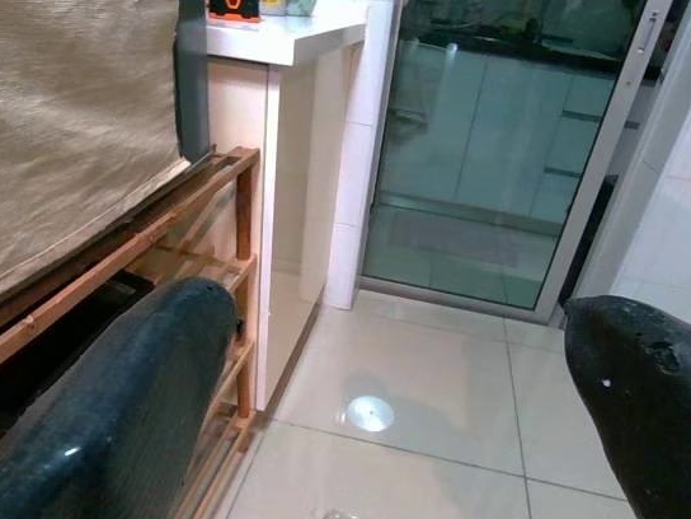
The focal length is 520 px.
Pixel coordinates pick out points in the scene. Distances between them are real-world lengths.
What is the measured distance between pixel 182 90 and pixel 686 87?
1011 millimetres

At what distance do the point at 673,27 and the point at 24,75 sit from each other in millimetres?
1228

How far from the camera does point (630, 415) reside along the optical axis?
79 mm

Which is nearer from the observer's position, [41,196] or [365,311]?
[41,196]

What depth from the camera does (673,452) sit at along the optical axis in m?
0.069

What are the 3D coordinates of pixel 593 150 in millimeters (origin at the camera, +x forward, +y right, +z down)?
(1200, 590, -258)

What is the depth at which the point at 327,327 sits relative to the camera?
1.327m

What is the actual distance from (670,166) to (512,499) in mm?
748

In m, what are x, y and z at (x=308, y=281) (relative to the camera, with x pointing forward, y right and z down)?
(1.130, -0.082, 0.049)

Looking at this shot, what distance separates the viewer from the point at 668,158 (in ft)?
3.440

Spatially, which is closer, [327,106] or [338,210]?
[327,106]

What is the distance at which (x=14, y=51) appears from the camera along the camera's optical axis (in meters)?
0.327

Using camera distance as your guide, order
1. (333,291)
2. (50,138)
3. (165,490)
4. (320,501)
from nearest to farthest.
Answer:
1. (165,490)
2. (50,138)
3. (320,501)
4. (333,291)

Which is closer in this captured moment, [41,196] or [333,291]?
[41,196]

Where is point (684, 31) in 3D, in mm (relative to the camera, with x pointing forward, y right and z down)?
(1051, 710, -478)

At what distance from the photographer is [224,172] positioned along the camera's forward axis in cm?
66.0

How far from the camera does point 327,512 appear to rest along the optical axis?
90.8 centimetres

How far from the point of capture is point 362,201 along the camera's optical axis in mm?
1255

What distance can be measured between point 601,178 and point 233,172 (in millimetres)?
941

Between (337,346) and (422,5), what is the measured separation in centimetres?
82.7

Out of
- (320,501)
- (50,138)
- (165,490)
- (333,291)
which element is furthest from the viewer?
(333,291)

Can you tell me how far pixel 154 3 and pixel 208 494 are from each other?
763mm

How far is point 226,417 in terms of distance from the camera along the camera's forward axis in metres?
0.947
